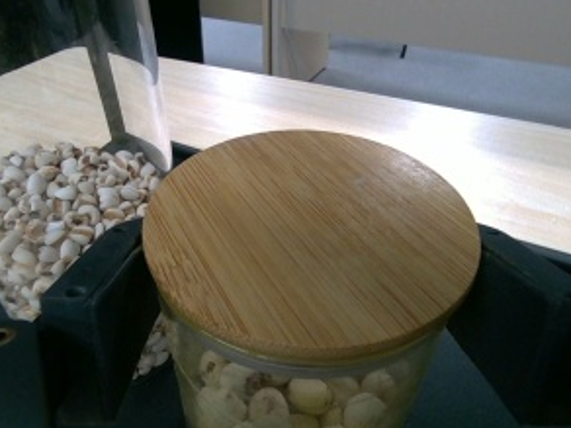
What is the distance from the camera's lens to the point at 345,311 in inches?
2.67

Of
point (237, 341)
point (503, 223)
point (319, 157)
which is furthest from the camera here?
point (503, 223)

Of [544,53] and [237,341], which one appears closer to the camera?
[237,341]

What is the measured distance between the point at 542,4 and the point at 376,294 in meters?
1.630

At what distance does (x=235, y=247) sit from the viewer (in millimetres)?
78

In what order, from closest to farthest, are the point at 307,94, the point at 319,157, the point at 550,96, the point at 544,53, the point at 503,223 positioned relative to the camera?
1. the point at 319,157
2. the point at 503,223
3. the point at 307,94
4. the point at 544,53
5. the point at 550,96

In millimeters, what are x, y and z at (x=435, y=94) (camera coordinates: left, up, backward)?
(-668, 535, -1945)

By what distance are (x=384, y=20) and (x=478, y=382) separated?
5.288 ft

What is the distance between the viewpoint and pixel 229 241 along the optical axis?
79mm

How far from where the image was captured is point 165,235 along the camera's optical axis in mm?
80

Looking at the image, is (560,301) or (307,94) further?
(307,94)

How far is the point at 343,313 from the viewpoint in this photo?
0.222 ft

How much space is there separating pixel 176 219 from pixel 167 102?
1.098ft

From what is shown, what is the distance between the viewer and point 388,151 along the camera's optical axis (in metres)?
0.109

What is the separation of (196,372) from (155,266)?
2.1 cm

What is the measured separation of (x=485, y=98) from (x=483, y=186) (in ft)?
6.132

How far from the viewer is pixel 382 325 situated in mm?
66

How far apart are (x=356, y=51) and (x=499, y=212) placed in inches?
89.74

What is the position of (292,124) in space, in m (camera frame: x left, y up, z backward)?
(-0.005, 0.075, -0.357)

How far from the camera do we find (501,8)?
139.5cm

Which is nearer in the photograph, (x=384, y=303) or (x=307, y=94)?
(x=384, y=303)

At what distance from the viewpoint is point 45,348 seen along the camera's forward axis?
6.5cm

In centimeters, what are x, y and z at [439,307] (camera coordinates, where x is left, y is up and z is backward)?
(-2.5, -1.5, -7.0)
